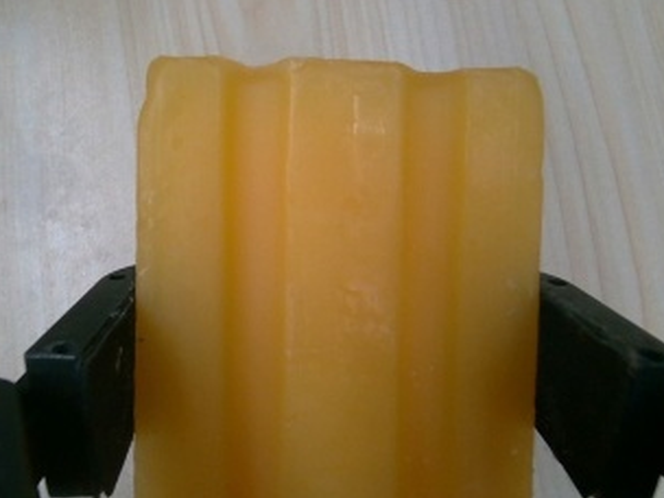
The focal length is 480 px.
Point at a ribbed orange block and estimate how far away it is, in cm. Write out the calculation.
Location: (341, 175)
Opposite edges: (138, 288), (536, 288)
Apparent span = 536 - 138 = 398 px
Physical span ≈ 6.5 cm
Depth = focal length * physical span / apparent span = 480 * 6.5 / 398 = 7.8 cm
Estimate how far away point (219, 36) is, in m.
0.189
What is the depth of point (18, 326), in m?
0.173
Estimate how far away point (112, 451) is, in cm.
7.4
